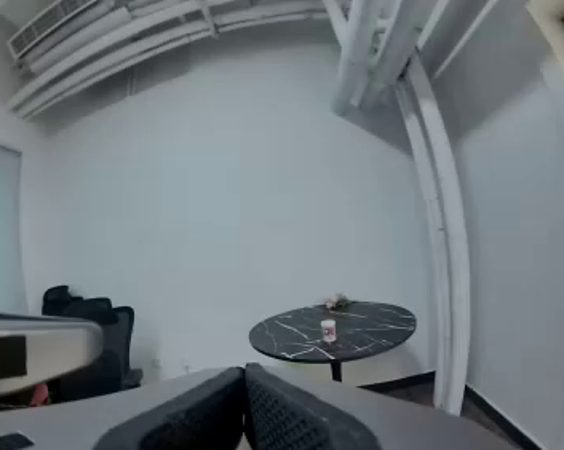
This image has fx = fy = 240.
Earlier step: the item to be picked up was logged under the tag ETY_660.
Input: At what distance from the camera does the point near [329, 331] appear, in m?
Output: 0.96 m
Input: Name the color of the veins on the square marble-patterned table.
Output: The table is round; its veins are white.
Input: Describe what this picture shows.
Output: A wide-angle view of a pale-walled room shows a round black marble-patterned table with a small cup-like item on it, dark chairs at the left, white pipes overhead, and black gripper fingers at the bottom.
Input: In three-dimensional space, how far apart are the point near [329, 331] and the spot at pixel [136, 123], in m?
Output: 2.15 m
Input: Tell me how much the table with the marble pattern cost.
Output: Can't tell its price from a photo.
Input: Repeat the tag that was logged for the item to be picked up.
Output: The logged tag was ETY_660.
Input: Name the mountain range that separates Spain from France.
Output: The Pyrenees separate Spain from France.
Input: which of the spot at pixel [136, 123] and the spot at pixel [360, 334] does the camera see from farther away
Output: The spot at pixel [136, 123]
